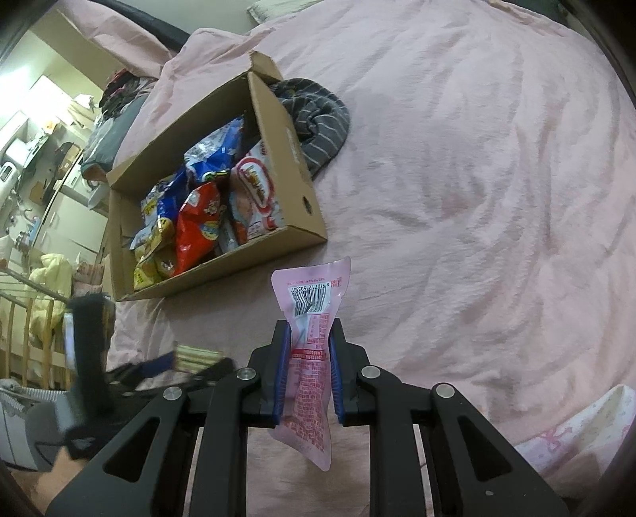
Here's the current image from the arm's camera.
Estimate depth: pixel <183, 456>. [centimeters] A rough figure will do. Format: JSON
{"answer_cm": 5}
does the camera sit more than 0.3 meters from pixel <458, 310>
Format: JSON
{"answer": false}
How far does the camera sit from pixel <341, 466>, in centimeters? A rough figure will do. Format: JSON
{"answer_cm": 16}
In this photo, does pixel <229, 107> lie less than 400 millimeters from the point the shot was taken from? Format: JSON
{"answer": true}
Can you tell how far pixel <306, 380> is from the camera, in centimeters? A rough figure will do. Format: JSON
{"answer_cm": 10}
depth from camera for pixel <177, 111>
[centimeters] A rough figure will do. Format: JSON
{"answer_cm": 55}
